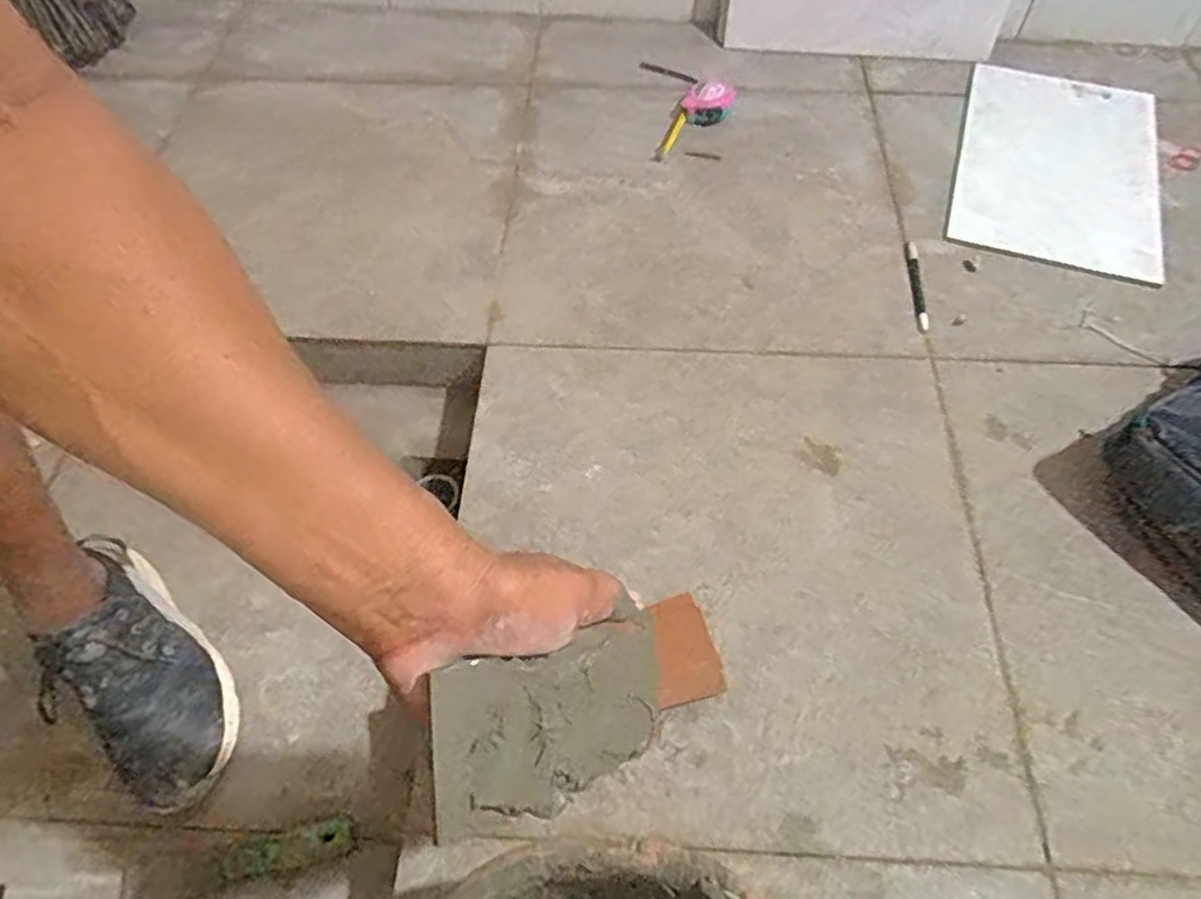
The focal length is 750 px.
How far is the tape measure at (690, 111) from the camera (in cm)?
95.8
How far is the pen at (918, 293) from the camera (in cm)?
84.2
